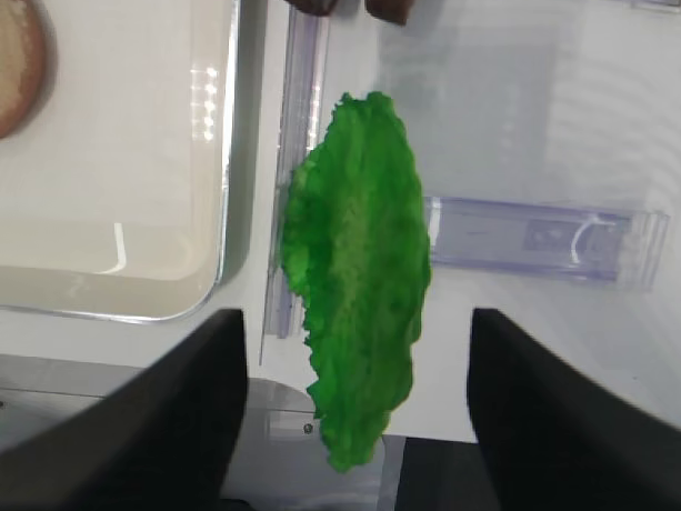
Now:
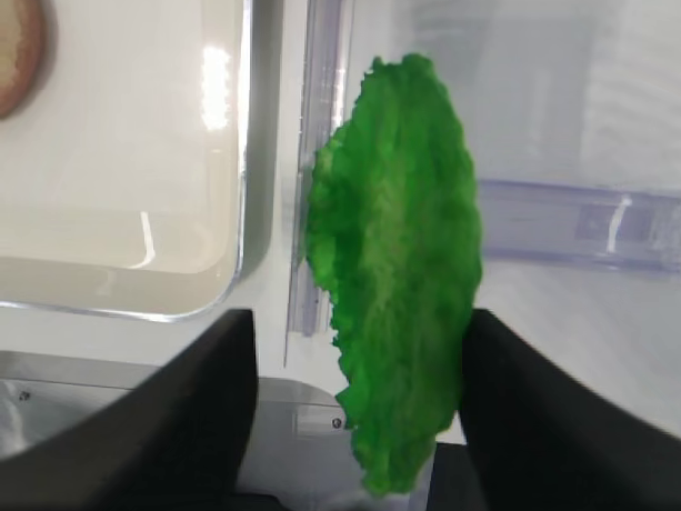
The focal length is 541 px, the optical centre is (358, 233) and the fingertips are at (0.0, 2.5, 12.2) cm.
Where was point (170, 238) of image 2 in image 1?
[149, 246]
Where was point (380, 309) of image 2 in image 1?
[347, 309]
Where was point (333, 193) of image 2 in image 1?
[307, 208]
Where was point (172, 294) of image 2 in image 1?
[153, 299]
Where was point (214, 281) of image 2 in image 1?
[195, 287]
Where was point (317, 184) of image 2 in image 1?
[292, 200]
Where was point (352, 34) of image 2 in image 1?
[326, 70]
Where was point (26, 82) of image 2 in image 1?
[26, 105]
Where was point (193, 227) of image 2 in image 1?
[175, 236]
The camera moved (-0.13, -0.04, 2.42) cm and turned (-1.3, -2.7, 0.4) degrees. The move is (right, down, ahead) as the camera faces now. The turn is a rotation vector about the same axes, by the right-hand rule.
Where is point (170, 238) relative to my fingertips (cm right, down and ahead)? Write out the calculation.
Same point in image 1: (149, 246)
Lens distortion: small
With the camera's turn undone = (149, 246) rotated by (1.3, 2.7, -0.4) degrees = (178, 235)
Disparity in x = 178 - 170 = 8 px, too small to triangulate
Estimated depth ≈ 23.2 cm
Right of the camera = (x - centre x) × depth / focal length = (170 - 358) × 23.2 / 541 = -8.1 cm
Down from the camera = (y - centre y) × depth / focal length = (238 - 233) × 23.2 / 541 = 0.2 cm
Offset = (right, down, depth) - fingertips = (-8.1, 0.2, 23.2) - (0.0, 2.5, 12.2) = (-8.1, -2.3, 11.0) cm
Would closing now pinch that exact spot? no
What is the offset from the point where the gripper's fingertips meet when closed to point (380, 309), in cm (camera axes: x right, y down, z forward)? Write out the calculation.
Same point in image 1: (347, 309)
Lens distortion: small
With the camera's turn undone = (347, 309) rotated by (1.3, 2.7, -0.4) degrees = (373, 297)
Disparity in y = 297 - 309 = -12 px
Pixels from centre = 297 - 233 = 64 px
Depth = (focal length × move down - pixels from centre × move ahead) / disparity = (541 × (-0.04) - 64 × 2.42) / (-12) = (-21.64 - 154.88) / (-12) = -176.52 / (-12) = 14.7 cm
Right of the camera = (x - centre x) × depth / focal length = (380 - 358) × 14.7 / 541 = 0.6 cm
Down from the camera = (y - centre y) × depth / focal length = (309 - 233) × 14.7 / 541 = 2.1 cm
Offset = (right, down, depth) - fingertips = (0.6, 2.1, 14.7) - (0.0, 2.5, 12.2) = (0.6, -0.4, 2.5) cm
Would closing now pinch that exact spot? no
